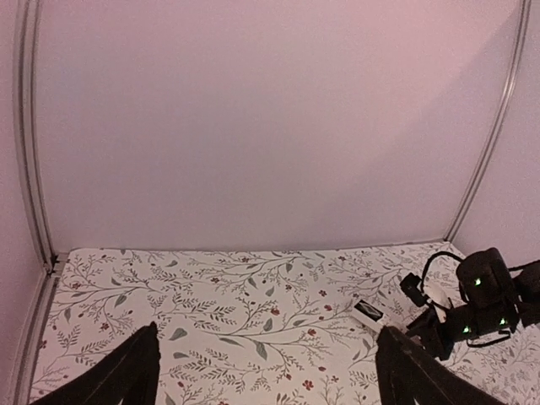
From the camera, how far is the point at [122, 193]?
Answer: 480mm
Does the camera see the point at [440, 352] from a shorter distance than the point at [62, 267]? Write 1 for yes and 0 for no.
Answer: 1
What's the depth to the point at [246, 94]?
Answer: 469mm
Less than 200mm between the lens and the point at [428, 78]? Write 1 for yes and 0 for no.
Answer: 0
Tell me if the point at [510, 170] is beyond 400mm from the camera. Write 1 for yes and 0 for no.
Answer: 1
